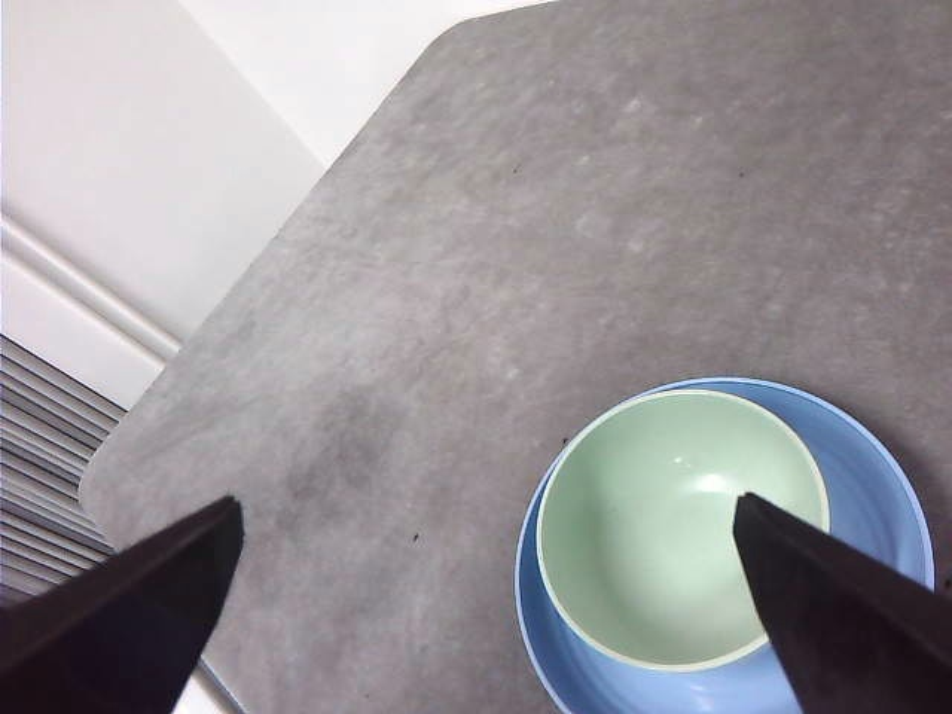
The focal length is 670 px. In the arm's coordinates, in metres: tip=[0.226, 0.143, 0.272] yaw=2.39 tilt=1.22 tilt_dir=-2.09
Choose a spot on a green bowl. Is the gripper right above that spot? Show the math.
Green bowl: pixel (680, 521)
Spot straight below the gripper: below the image
Error right in the image ≈ -0.023 m
Error up in the image ≈ 0.127 m
Image right, in the arm's axes = (cos(yaw), sin(yaw)) = (cos(2.39), sin(2.39)) = (-0.731, 0.683)
Image up, in the arm's axes = (-sin(yaw), cos(yaw)) = (-0.683, -0.731)
Move = error right × image right + error up × image up = -0.023 × (-0.731, 0.683) + 0.127 × (-0.683, -0.731) = (-0.070, -0.109) m
New position = tip + move = (0.226, 0.143) + (-0.070, -0.109) = (0.156, 0.034) m
Length of the move = √((-0.070)² + (-0.109)²) = 0.130 m
Lined up (within 0.02 m)? 0.130 ≥ 0.02, so no
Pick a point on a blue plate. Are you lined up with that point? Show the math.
Blue plate: pixel (878, 482)
Spot straight below the gripper: below the image
Error right in the image ≈ 0.073 m
Error up in the image ≈ 0.116 m
Image right, in the arm's axes = (cos(yaw), sin(yaw)) = (cos(2.39), sin(2.39)) = (-0.731, 0.683)
Image up, in the arm's axes = (-sin(yaw), cos(yaw)) = (-0.683, -0.731)
Move = error right × image right + error up × image up = 0.073 × (-0.731, 0.683) + 0.116 × (-0.683, -0.731) = (-0.133, -0.035) m
New position = tip + move = (0.226, 0.143) + (-0.133, -0.035) = (0.093, 0.108) m
Length of the move = √((-0.133)² + (-0.035)²) = 0.138 m
Lined up (within 0.02 m)? 0.138 ≥ 0.02, so no
